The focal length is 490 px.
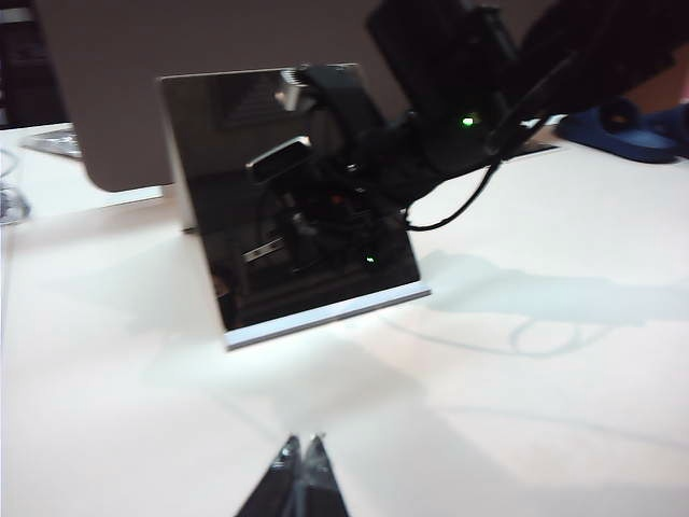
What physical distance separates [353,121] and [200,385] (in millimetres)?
226

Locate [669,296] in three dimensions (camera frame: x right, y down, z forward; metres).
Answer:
(0.288, 0.034, 0.449)

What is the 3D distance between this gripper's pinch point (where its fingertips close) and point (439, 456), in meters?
0.226

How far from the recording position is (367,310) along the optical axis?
0.440 m

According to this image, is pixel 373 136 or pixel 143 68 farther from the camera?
pixel 143 68

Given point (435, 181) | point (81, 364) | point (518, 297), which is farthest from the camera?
point (518, 297)

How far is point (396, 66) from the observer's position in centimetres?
31.1

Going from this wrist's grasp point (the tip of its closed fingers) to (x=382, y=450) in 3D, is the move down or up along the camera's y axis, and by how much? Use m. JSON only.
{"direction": "down", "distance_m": 0.079}

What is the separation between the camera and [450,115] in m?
0.303

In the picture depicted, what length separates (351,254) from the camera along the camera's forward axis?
1.449ft

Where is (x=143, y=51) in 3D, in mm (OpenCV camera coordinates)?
(-264, -263, 619)

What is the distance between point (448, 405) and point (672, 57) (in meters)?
0.238

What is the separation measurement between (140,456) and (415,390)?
0.600 ft

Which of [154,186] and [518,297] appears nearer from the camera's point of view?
[518,297]

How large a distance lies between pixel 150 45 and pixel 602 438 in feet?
2.108

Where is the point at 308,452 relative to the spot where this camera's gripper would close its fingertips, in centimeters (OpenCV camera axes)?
(-1.8, 8.1, 20.6)

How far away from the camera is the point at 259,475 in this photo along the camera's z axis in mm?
288

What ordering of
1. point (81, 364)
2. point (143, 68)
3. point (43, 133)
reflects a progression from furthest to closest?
point (43, 133)
point (143, 68)
point (81, 364)

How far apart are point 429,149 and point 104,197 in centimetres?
58.2

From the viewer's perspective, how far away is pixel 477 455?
0.297 metres

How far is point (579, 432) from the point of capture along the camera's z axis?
0.311 meters

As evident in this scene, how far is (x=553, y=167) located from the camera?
0.810m

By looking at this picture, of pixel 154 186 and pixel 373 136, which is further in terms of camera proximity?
pixel 154 186

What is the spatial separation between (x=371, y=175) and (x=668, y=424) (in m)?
0.256

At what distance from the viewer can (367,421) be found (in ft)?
1.058

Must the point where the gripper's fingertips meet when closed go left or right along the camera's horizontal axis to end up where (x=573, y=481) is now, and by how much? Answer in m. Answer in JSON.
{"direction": "right", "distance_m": 0.134}

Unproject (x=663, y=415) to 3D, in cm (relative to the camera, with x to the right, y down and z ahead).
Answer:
(20.3, 10.2, 32.1)
